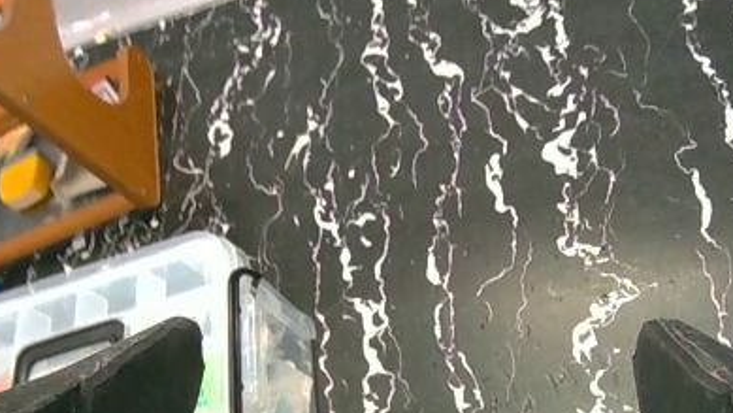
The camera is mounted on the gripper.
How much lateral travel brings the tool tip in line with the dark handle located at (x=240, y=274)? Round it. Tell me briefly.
It's 12cm left.
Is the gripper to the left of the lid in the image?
no
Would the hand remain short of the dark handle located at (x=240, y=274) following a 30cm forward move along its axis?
no
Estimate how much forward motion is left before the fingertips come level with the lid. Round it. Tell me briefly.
Approximately 17cm.
